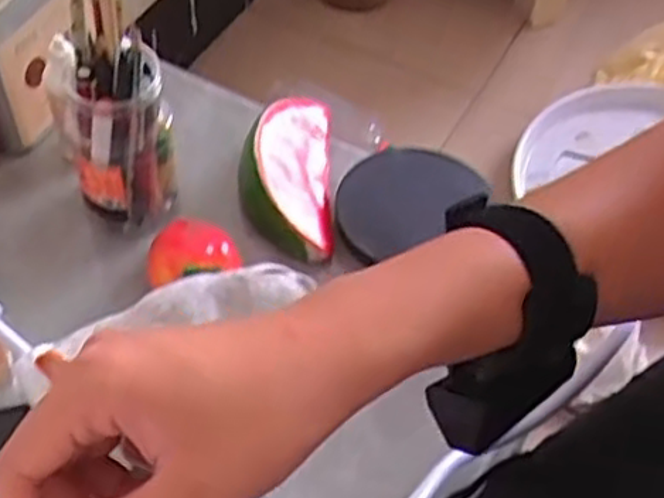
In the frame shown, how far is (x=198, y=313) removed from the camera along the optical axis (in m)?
0.501

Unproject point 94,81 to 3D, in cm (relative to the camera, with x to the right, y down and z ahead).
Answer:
(-14.5, -10.2, 52.6)

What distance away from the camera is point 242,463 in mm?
300

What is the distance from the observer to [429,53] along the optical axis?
3.527ft

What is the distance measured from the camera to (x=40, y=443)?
29.9cm

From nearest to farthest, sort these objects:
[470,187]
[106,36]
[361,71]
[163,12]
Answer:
1. [106,36]
2. [470,187]
3. [163,12]
4. [361,71]

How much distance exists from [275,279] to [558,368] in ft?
0.652

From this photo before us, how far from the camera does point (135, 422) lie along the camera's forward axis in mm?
296

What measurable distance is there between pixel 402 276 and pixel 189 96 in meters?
0.408

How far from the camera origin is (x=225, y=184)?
682mm

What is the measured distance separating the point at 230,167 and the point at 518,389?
1.167 feet

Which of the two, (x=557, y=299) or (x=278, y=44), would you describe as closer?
(x=557, y=299)

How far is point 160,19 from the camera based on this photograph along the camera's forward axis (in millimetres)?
997

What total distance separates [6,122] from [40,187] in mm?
53

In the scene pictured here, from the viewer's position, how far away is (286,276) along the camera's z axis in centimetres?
53.3

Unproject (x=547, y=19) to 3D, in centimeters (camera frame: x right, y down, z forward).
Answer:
(26.4, -28.4, 112.0)

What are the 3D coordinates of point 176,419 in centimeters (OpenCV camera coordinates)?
(-5.4, 5.9, 29.7)

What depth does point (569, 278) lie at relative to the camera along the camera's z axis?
0.359m

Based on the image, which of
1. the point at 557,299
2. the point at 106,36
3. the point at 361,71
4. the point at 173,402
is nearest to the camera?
the point at 173,402

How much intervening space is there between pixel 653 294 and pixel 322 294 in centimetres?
16.4

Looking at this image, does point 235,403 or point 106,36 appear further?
point 106,36

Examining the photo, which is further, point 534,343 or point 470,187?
point 470,187

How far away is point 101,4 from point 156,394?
0.284 m
